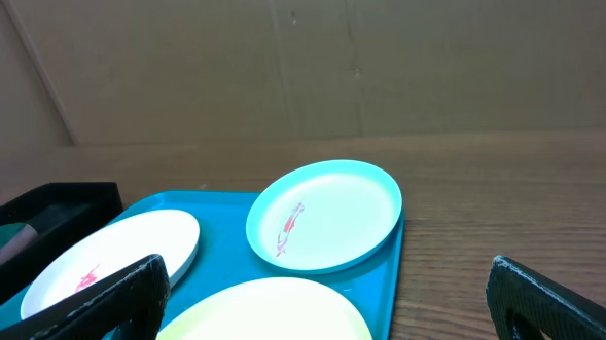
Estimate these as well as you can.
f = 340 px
**Question:** For the white plate at (158, 231), what's the left/right correction for the gripper?
Options: 22.4 cm left | 22.4 cm right
**Answer:** 22.4 cm left

**Question:** From where this photo was taken, how far away is the white plate at (158, 231)?
Options: 29.4 cm | 66.3 cm | 19.6 cm | 44.1 cm
**Answer:** 44.1 cm

